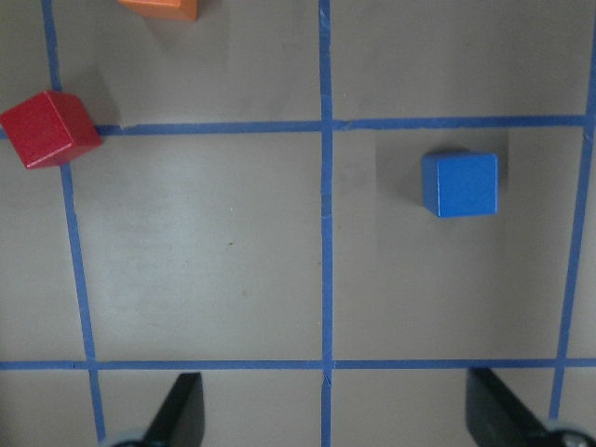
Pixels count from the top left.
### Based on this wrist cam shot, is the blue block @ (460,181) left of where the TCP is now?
No.

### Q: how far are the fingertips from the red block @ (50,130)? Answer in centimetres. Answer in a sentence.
The fingertips are 32.0 centimetres from the red block @ (50,130).

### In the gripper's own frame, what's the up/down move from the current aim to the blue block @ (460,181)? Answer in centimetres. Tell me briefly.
Roughly 7.5 centimetres up.

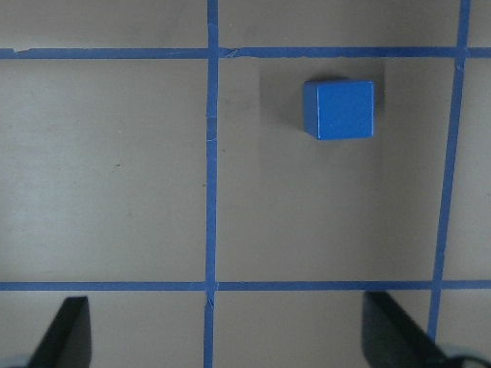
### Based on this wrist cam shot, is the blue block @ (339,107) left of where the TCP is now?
No.

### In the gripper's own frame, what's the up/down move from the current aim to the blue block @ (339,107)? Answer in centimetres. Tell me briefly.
Roughly 6.7 centimetres up.

